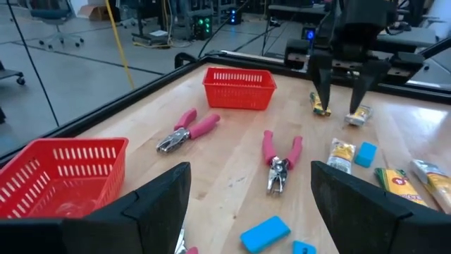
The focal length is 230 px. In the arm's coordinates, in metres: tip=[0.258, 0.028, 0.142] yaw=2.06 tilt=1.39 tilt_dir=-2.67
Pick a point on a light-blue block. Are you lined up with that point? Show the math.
Light-blue block: at (264, 233)
Spot straight below the gripper: below the image
Error right in the image ≈ 0.037 m
Error up in the image ≈ 0.064 m
Image right, in the arm's axes = (cos(yaw), sin(yaw)) = (cos(2.06), sin(2.06)) = (-0.470, 0.883)
Image up, in the arm's axes = (-sin(yaw), cos(yaw)) = (-0.883, -0.470)
Move = error right × image right + error up × image up = 0.037 × (-0.470, 0.883) + 0.064 × (-0.883, -0.470) = (-0.074, 0.003) m
New position = tip + move = (0.258, 0.028) + (-0.074, 0.003) = (0.184, 0.031) m
Distance to move = √((-0.074)² + 0.003²) = 0.074 m
Lined up (within 0.02 m)? 0.074 ≥ 0.02, so no
